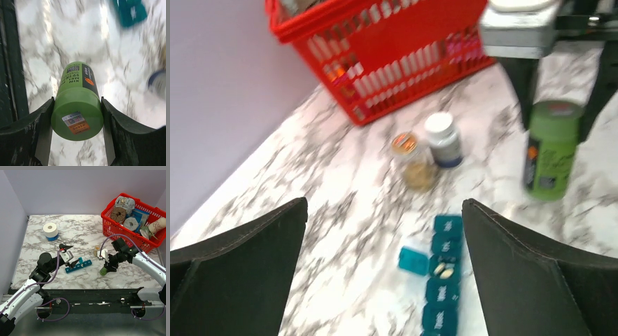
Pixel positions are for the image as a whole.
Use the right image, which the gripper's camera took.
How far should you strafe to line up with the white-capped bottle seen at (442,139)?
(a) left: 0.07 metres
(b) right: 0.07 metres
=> (b) right: 0.07 metres
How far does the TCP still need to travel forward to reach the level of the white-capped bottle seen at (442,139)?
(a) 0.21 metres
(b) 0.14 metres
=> (a) 0.21 metres
